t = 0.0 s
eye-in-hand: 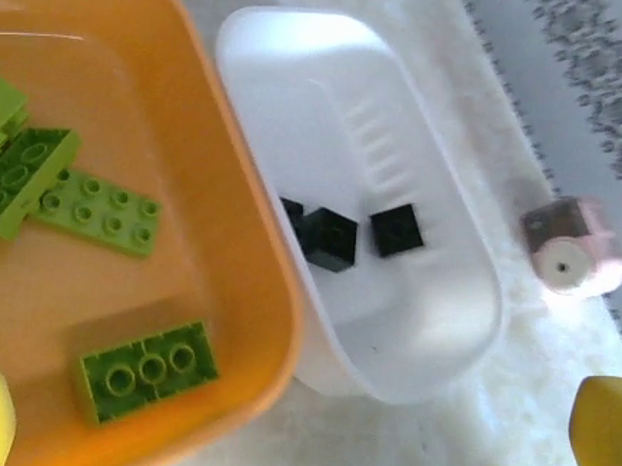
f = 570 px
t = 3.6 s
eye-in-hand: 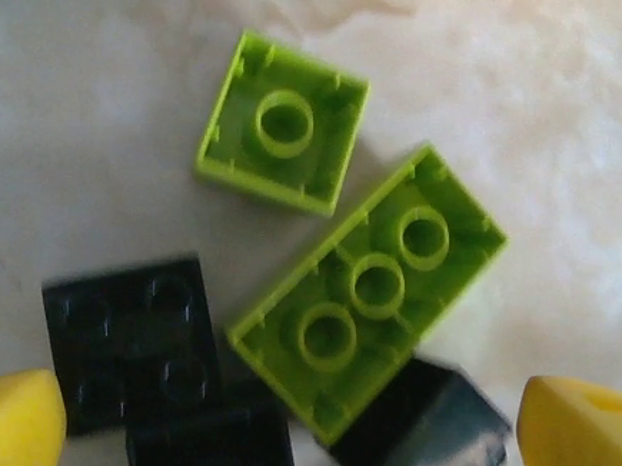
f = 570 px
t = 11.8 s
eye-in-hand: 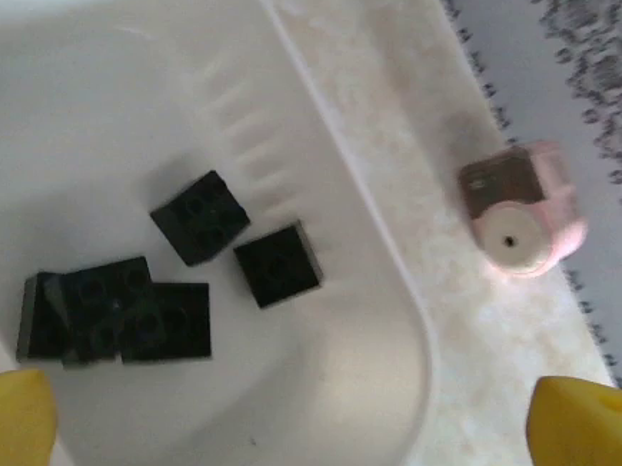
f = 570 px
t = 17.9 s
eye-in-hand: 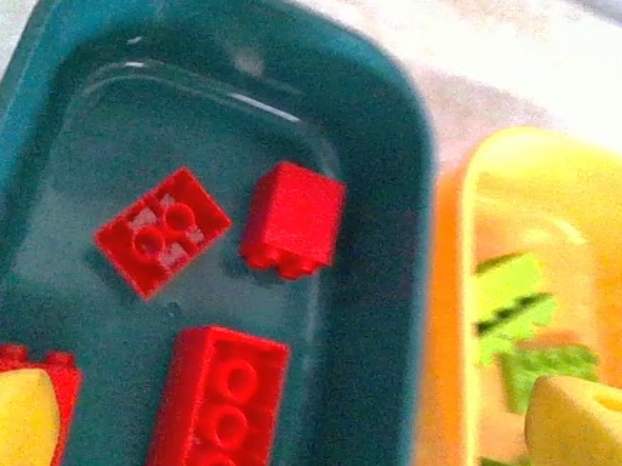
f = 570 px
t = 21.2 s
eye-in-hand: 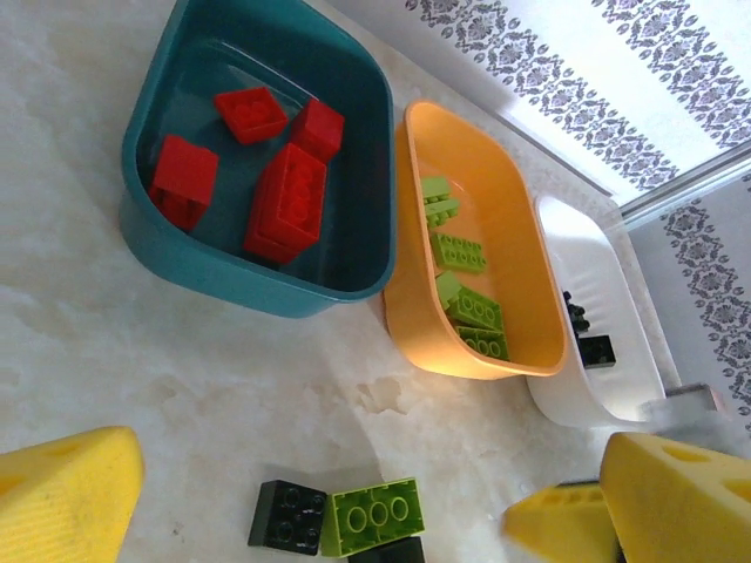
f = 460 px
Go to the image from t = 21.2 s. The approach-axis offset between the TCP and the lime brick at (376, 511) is 5 inches.
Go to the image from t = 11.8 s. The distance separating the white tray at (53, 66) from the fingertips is 8 inches.
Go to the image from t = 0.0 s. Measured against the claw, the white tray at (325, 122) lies right.
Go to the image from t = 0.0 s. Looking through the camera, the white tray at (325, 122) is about 17 inches away.
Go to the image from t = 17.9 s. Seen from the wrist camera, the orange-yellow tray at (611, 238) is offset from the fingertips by 7 inches right.
